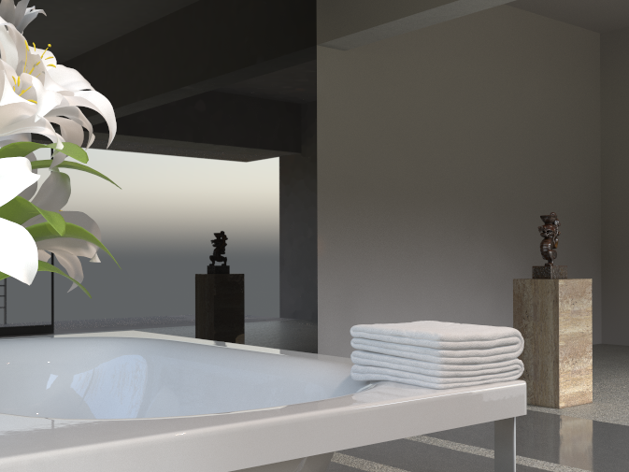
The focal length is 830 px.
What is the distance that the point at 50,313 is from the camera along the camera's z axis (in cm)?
448

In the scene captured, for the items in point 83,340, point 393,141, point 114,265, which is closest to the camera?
point 83,340

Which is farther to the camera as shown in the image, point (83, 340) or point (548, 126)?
point (548, 126)

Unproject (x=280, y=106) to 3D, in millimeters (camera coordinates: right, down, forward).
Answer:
(-229, -876, 5618)

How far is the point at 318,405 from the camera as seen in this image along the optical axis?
1681 millimetres

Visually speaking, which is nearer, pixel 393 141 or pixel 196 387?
pixel 196 387

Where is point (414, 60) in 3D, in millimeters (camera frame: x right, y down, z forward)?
(767, -1356, 6519)

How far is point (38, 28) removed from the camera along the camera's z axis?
177 inches

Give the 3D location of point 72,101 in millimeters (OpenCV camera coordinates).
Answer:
(-293, -163, 989)

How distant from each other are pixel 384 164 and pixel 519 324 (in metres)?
1.95

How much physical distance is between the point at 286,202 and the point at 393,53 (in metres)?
1.57

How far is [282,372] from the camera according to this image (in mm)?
2475

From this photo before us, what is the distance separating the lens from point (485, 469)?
10.5ft

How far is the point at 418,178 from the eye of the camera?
6.51 m

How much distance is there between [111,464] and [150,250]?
3681 mm

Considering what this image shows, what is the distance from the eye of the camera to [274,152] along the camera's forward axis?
219 inches

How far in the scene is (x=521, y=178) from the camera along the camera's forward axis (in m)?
7.41

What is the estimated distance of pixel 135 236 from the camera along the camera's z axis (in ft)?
15.9

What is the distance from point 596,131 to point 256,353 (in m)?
6.43

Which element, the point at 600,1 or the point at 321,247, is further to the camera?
the point at 600,1

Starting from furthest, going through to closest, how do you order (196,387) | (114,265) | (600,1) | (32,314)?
(600,1) > (114,265) > (32,314) > (196,387)

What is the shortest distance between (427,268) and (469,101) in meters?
1.47

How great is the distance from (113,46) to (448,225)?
3136mm
